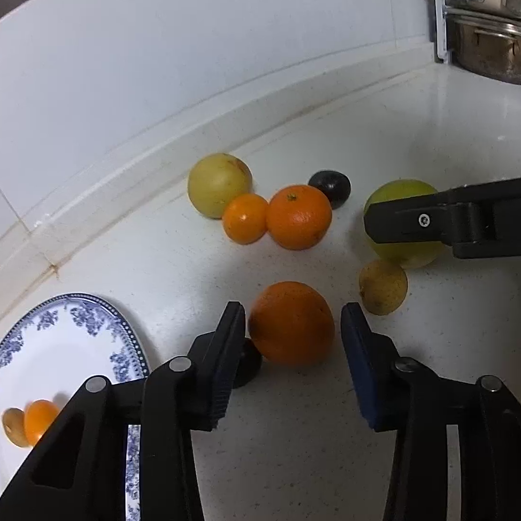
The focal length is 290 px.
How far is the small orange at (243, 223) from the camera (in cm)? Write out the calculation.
Physical size: about 3.3 cm
Edges: (242, 244), (246, 193)
Size in pixels = sqrt((246 - 242)^2 + (244 - 193)^2) = 51 px
Depth = focal length * physical size / size in pixels = 290 * 3.3 / 51 = 18.8 cm
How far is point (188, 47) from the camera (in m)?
0.23
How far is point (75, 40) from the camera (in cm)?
15.7
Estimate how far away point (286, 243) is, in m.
0.18
